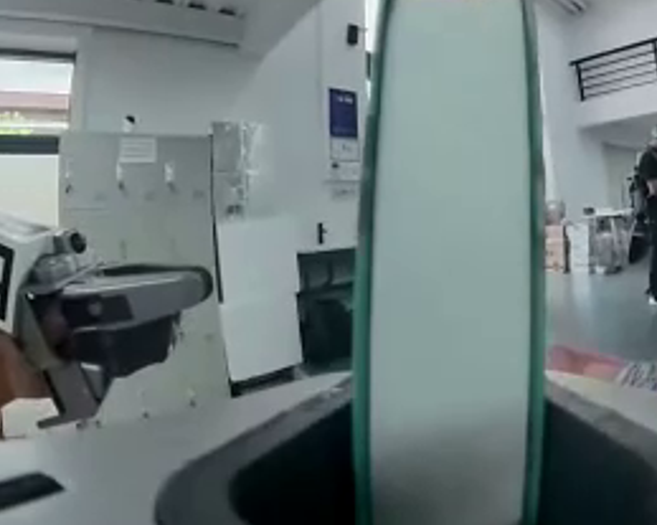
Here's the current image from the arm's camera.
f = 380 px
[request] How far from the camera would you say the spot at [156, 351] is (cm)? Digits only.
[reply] 34.2
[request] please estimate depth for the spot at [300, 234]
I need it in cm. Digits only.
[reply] 330.2
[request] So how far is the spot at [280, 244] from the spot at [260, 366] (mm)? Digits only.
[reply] 833
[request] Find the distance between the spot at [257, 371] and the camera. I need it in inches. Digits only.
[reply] 106.7
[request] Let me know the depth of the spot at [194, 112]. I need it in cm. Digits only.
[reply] 283.7
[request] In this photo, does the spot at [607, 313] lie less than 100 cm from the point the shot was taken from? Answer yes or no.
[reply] No
